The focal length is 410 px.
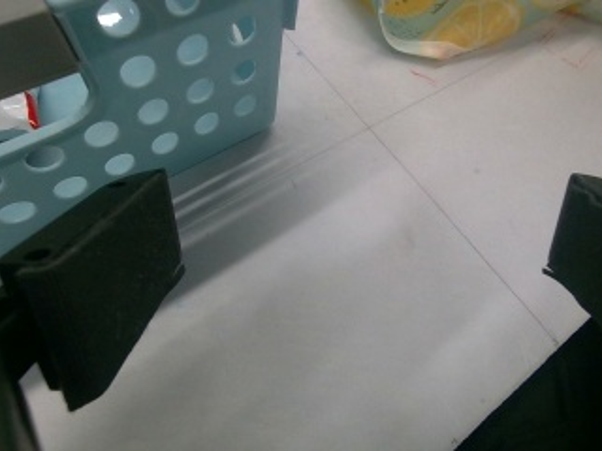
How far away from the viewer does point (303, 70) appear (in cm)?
18.3

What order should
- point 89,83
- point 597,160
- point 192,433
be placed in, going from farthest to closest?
point 597,160, point 192,433, point 89,83

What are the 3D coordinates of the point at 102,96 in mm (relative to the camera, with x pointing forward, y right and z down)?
(104, -48, -32)

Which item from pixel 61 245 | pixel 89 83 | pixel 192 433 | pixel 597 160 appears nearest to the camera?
pixel 61 245

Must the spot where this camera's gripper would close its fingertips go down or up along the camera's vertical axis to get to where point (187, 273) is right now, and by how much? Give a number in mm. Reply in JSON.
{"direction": "down", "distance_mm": 21}

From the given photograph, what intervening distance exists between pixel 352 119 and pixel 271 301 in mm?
85

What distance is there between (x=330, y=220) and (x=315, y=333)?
0.042m

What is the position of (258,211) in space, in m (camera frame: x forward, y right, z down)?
(0.151, -0.015, -0.005)

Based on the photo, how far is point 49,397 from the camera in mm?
122

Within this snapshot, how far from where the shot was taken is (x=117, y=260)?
0.073 m

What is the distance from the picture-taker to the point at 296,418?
12.2 cm

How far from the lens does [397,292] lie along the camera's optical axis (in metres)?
0.140

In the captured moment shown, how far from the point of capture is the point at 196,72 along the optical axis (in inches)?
4.59

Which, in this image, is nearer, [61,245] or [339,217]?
[61,245]

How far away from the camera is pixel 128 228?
0.075 metres

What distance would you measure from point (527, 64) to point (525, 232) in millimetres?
96

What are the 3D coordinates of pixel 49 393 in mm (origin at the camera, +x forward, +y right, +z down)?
(121, -70, 48)

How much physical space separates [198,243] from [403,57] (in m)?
0.129

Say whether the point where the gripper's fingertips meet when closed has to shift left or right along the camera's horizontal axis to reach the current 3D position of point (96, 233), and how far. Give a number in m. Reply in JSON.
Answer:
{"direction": "left", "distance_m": 0.046}

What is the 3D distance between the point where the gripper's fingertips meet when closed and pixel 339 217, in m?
0.045

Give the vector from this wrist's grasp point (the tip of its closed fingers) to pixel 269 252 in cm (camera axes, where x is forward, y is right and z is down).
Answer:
(3.8, -2.5, 1.4)

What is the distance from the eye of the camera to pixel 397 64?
0.188 m

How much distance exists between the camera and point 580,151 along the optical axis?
0.171m

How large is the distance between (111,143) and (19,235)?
0.121 ft

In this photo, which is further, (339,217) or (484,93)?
(484,93)

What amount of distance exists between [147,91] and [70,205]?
40 millimetres

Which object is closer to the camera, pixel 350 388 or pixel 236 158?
pixel 350 388
